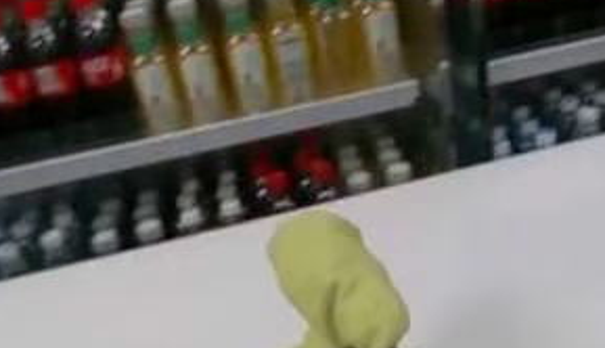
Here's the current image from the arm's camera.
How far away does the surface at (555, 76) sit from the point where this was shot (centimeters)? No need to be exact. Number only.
136
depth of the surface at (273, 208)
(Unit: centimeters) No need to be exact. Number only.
116
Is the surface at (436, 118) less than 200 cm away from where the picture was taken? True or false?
true
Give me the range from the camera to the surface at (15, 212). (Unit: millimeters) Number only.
1251
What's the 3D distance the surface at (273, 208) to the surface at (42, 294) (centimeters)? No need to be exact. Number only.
62
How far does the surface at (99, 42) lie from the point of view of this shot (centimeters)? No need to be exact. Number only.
104
